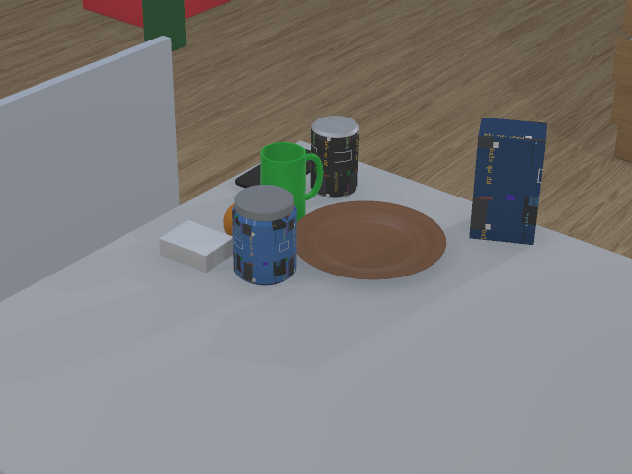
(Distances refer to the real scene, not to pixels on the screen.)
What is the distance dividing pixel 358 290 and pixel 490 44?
9.035ft

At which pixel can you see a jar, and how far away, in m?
(265, 235), 1.608 m

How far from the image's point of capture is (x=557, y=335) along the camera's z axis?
5.124ft

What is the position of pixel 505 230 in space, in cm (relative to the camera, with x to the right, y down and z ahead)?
(27.4, -0.9, 175.4)

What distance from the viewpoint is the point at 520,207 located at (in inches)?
68.16

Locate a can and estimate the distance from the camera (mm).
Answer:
(336, 155), 1832 mm

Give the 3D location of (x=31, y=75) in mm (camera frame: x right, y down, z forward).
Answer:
(-932, -528, 3954)

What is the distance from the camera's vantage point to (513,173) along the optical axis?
5.598 ft

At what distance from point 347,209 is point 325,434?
0.510 meters

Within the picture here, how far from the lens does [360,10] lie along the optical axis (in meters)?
4.528

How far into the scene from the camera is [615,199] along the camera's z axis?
10.712ft

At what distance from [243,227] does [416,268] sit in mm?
250

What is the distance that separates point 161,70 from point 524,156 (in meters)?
0.772

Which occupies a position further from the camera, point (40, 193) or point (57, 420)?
point (40, 193)

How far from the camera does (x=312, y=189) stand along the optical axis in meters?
1.823

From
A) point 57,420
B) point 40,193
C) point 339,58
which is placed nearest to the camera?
point 57,420

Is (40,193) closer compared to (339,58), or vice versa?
(40,193)

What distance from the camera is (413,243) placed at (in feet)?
5.740

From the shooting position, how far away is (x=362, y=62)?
4084 mm
